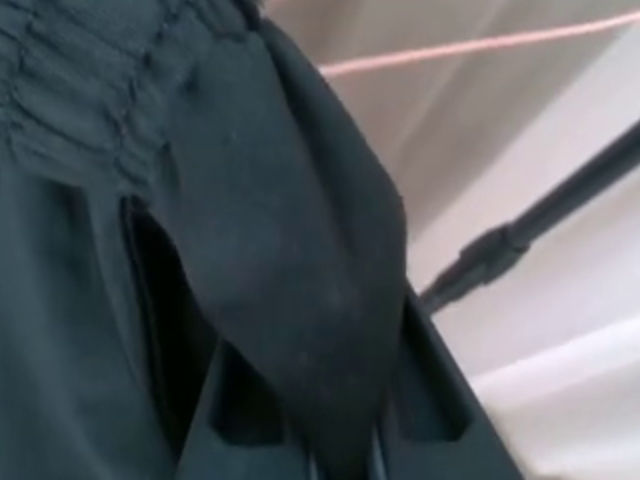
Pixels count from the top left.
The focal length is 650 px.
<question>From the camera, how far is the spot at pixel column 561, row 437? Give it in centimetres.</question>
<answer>101.1 centimetres</answer>
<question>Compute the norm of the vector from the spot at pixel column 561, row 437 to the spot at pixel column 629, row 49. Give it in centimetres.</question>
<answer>65.4 centimetres</answer>
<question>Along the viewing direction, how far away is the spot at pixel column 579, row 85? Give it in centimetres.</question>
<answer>60.7 centimetres</answer>
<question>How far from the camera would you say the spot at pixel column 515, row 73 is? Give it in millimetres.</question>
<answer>677 millimetres</answer>
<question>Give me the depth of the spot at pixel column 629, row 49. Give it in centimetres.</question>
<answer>56.4 centimetres</answer>
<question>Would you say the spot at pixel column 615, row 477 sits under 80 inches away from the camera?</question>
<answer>yes</answer>
